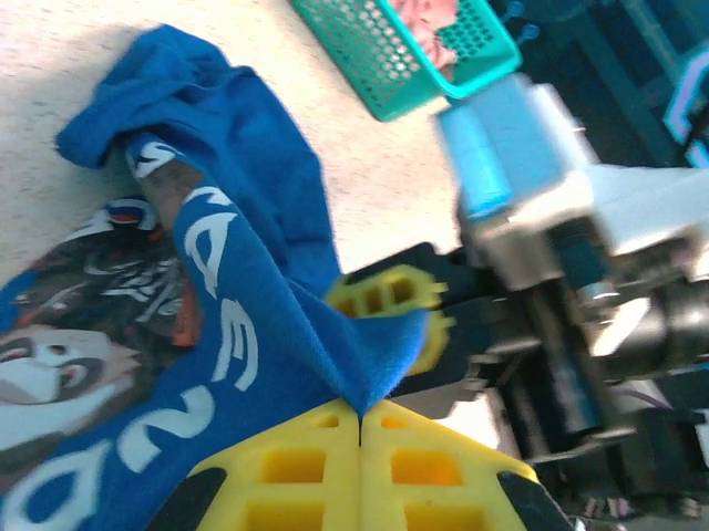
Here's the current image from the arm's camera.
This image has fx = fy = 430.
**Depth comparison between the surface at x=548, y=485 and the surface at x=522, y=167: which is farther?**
surface at x=548, y=485

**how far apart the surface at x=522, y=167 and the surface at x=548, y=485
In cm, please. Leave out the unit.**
45.9

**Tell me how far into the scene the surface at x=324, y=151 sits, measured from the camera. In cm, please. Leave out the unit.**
43.4

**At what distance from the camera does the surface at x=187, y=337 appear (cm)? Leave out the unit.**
26.1

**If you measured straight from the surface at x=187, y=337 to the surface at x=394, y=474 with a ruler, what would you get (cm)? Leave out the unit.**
22.0

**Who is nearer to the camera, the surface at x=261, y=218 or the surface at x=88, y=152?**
surface at x=88, y=152

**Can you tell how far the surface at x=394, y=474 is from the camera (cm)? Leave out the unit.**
6.9

